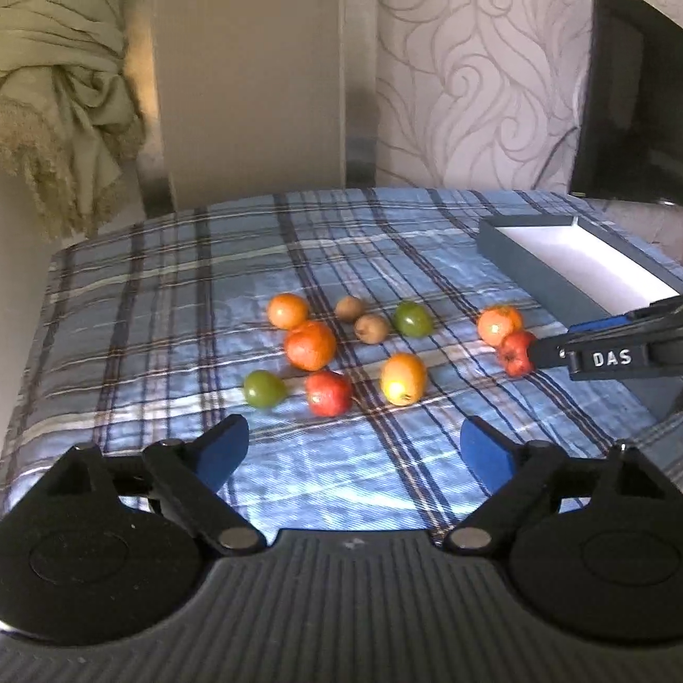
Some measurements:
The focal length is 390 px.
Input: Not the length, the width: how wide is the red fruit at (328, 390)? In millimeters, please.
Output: Around 29 millimeters.
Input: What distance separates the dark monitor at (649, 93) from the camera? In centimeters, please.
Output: Around 61 centimeters.
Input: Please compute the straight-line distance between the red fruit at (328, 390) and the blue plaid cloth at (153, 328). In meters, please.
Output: Around 0.20 meters.
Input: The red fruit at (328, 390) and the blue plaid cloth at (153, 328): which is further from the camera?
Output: The blue plaid cloth.
